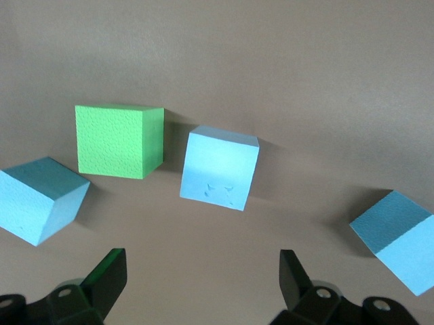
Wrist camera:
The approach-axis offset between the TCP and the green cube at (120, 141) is 6.9 cm.
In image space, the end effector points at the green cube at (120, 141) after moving up.
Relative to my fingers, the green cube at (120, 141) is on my left.
